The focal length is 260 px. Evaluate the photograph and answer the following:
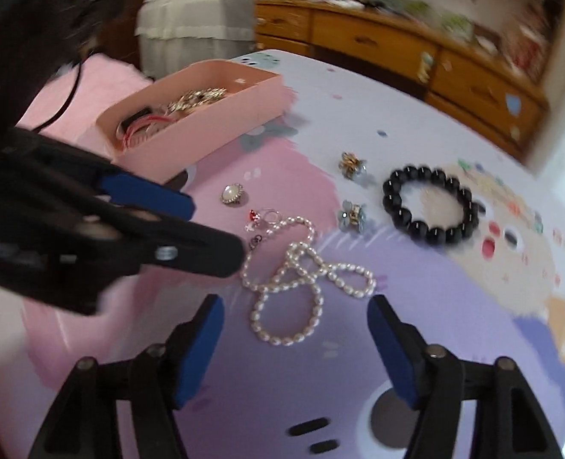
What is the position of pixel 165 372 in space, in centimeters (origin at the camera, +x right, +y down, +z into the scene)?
(-3.6, 4.4, 6.6)

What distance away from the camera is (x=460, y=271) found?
0.159m

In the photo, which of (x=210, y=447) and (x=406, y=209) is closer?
(x=210, y=447)

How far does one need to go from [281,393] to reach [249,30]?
1412 millimetres

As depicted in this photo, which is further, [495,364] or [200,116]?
[200,116]

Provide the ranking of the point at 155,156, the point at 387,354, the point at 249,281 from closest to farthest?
the point at 387,354
the point at 249,281
the point at 155,156

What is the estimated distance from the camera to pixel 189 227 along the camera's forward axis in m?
0.087

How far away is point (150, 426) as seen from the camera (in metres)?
0.043

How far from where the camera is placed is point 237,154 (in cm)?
23.2

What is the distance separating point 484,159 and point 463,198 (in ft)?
0.381

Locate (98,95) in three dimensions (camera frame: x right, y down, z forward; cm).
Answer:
(-66.9, -47.9, 67.9)

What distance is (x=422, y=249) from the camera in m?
0.170

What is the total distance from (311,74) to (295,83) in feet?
0.163

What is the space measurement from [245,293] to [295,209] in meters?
0.073

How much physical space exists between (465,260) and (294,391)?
0.506ft

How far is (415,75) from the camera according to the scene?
624 mm

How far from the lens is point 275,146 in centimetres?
23.8

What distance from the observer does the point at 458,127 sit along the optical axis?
0.926ft

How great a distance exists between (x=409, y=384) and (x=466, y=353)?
0.345 feet

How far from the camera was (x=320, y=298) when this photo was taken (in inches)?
5.97

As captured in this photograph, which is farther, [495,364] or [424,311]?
[424,311]

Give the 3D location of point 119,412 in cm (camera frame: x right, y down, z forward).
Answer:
(-9.9, 10.8, 10.5)

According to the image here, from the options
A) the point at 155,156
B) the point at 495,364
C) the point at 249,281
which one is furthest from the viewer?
the point at 155,156
